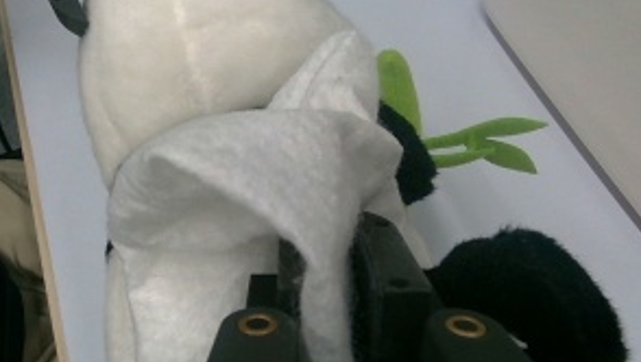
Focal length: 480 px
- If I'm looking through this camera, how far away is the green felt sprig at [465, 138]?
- 289 mm
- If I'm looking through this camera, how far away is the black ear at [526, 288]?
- 87 mm
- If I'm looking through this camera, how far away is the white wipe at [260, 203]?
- 79 mm
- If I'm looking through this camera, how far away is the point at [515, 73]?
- 313 mm
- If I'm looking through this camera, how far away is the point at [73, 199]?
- 278 mm
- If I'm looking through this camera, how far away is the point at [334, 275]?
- 81 mm
